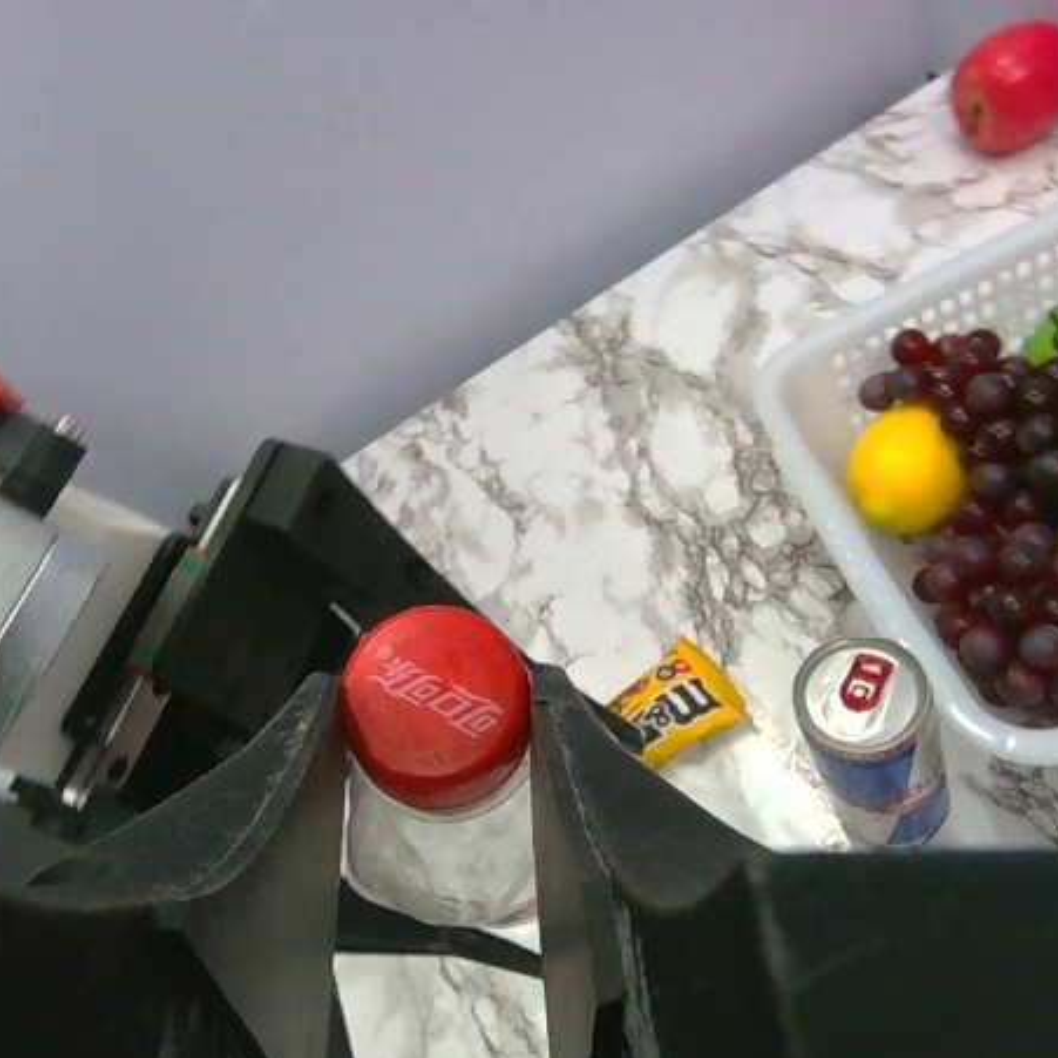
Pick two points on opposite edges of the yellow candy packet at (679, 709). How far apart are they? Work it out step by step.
True span ≈ 5.0 cm
Endpoints: (653, 668), (698, 739)
Span in pixels = √((698 - 653)² + (739 - 668)²) = 84 px
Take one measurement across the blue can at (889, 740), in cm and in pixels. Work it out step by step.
True span ≈ 4.8 cm
Endpoints: (811, 757), (938, 731)
Span in pixels = √((938 - 811)² + (757 - 731)²) = 130 px
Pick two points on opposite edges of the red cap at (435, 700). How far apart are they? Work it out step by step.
True span ≈ 2.9 cm
Endpoints: (435, 606), (435, 810)
Span in pixels = 810 - 606 = 204 px
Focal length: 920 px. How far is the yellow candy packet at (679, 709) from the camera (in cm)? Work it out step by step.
Distance from the camera = focal length × true span / span in pixels = 920 × 5.0 / 84 = 54.8 cm
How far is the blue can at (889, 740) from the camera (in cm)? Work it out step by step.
Distance from the camera = focal length × true span / span in pixels = 920 × 4.8 / 130 = 34.0 cm
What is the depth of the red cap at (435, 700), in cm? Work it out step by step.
Distance from the camera = focal length × true span / span in pixels = 920 × 2.9 / 204 = 13.1 cm
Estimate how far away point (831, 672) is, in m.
0.373
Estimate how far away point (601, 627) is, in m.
0.592
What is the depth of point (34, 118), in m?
0.582
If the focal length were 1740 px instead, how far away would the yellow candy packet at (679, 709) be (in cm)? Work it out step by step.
Distance from the camera = focal length × true span / span in pixels = 1740 × 5.0 / 84 = 103.6 cm
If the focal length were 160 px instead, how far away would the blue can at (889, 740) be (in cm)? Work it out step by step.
Distance from the camera = focal length × true span / span in pixels = 160 × 4.8 / 130 = 5.9 cm
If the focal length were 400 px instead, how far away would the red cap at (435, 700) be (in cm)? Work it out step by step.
Distance from the camera = focal length × true span / span in pixels = 400 × 2.9 / 204 = 5.7 cm
